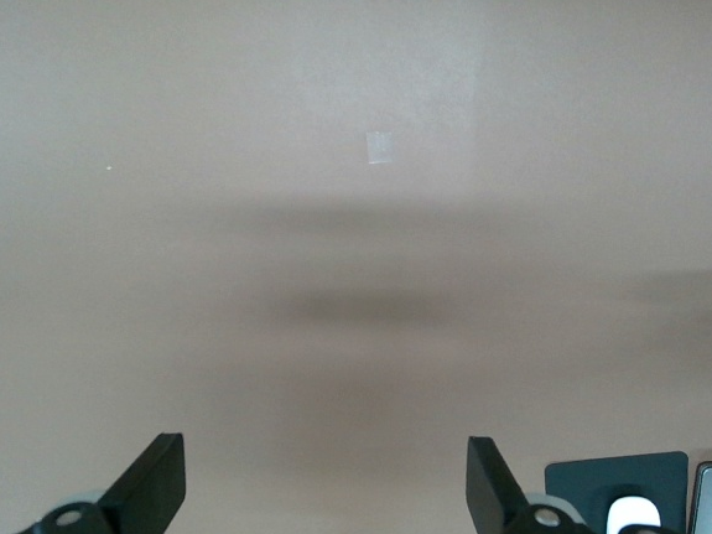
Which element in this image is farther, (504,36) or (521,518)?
(504,36)

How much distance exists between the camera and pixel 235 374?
0.548 meters

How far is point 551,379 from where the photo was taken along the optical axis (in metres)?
0.531

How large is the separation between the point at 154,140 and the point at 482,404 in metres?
0.454

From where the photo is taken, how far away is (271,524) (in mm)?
597

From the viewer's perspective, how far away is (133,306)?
0.535 metres

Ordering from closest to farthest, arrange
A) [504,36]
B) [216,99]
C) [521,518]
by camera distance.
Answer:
[521,518]
[504,36]
[216,99]

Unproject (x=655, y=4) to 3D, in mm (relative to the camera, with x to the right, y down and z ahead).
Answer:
(273, -239, 432)

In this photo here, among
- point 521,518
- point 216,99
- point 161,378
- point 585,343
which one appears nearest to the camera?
point 521,518

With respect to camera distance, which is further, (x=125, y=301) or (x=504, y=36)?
(x=125, y=301)

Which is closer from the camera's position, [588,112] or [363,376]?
[588,112]

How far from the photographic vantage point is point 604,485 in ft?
1.835

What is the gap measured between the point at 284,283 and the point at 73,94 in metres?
0.284

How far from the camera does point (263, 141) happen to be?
0.483 m

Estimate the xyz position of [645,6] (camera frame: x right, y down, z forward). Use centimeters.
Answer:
(26.5, -23.8, 43.3)

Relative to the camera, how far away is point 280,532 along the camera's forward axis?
1.964ft

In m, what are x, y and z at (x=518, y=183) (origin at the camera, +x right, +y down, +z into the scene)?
(0.163, -0.083, 0.481)

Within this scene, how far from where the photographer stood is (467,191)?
485mm

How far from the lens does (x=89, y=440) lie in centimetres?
57.9

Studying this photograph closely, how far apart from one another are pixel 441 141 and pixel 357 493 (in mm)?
420

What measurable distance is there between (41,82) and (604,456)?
73.1 centimetres

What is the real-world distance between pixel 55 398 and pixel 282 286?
0.313m

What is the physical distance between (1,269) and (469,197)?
0.516m
